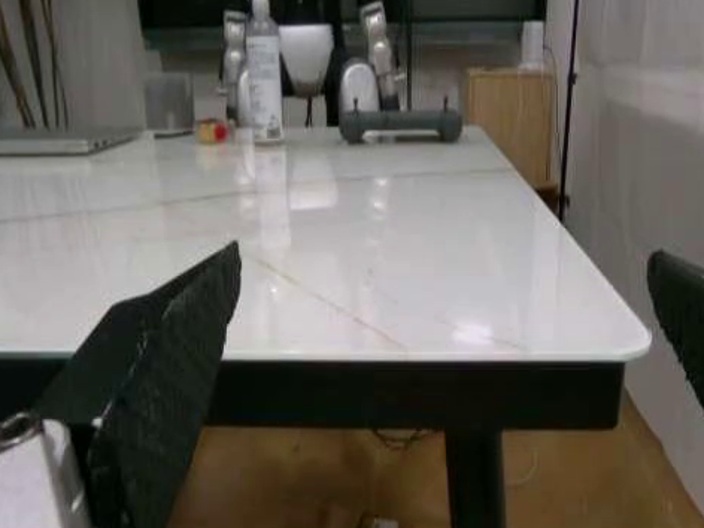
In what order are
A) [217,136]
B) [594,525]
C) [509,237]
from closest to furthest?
[509,237]
[217,136]
[594,525]

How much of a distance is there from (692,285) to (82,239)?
492 mm

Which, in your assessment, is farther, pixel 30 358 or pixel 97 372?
pixel 30 358

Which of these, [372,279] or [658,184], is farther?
[658,184]

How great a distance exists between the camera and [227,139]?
90.9 centimetres

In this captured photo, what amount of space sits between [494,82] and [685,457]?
1377 mm

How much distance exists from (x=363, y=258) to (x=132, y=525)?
1.062 ft

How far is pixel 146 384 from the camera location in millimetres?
82

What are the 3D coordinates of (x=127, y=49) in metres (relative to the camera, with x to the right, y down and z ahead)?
(-1.186, -0.857, 2.647)

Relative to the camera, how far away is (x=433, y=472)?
1397 millimetres

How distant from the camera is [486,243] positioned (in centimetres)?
40.8

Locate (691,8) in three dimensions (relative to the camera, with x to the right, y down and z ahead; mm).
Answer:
(828, -468, 1087)

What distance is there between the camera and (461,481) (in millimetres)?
369

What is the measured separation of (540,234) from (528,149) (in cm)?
190.0

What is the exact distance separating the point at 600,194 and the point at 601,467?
75.9 centimetres

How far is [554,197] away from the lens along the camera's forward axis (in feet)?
7.204

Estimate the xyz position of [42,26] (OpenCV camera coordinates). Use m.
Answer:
(-1.608, -0.934, 2.629)

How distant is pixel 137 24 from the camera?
260.0 centimetres

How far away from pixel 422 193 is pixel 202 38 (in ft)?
7.118

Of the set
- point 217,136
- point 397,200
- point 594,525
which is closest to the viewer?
point 397,200

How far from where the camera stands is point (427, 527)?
124.3 centimetres

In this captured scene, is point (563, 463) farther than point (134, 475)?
Yes

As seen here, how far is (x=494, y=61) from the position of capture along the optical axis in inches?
92.52
